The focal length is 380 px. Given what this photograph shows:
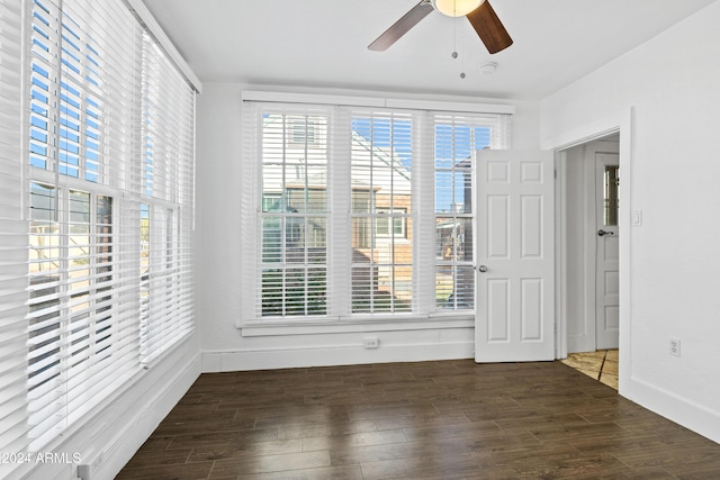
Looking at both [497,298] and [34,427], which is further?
[497,298]

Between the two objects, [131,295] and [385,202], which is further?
[385,202]

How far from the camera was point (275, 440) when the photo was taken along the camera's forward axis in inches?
91.3

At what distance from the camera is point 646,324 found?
280 cm

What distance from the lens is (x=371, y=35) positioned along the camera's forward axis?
2.71 meters

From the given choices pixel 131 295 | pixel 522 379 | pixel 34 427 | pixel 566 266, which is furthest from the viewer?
pixel 566 266

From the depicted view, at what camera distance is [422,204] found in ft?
12.5

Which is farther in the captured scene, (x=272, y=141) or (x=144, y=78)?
(x=272, y=141)

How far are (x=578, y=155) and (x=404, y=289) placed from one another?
235cm

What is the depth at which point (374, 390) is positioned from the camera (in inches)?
121

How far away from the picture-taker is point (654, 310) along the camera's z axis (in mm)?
2742

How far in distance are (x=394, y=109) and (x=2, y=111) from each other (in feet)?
9.94

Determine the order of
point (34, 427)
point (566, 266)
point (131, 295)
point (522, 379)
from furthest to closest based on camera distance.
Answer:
point (566, 266)
point (522, 379)
point (131, 295)
point (34, 427)

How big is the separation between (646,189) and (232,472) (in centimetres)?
331

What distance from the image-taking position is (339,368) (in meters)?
3.61

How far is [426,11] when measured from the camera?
193 centimetres

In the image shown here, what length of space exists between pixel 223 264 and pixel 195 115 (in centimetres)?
135

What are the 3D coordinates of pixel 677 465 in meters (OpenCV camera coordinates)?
(1.73, 1.23, 2.06)

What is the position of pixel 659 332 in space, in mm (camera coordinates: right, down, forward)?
(2133, 656, 2697)

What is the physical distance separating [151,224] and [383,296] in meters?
2.14

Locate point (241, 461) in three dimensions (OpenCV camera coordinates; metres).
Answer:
(-0.65, 1.22, 2.09)

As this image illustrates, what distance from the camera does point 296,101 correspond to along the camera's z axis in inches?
139

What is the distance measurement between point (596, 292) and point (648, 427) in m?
1.89
